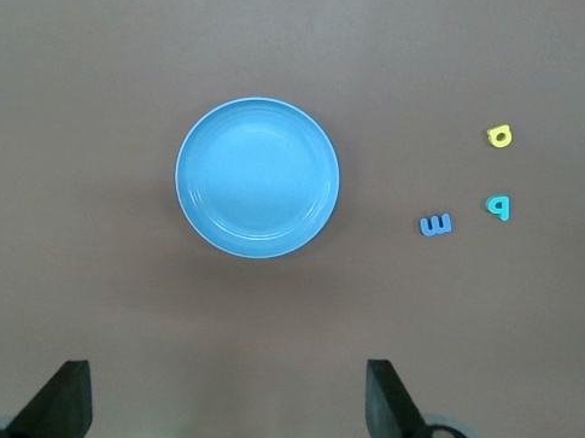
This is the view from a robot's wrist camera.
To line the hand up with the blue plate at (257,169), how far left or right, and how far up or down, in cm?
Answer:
0.7 right, then 5.5 up
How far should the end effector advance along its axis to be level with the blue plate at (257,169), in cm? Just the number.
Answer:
42.5
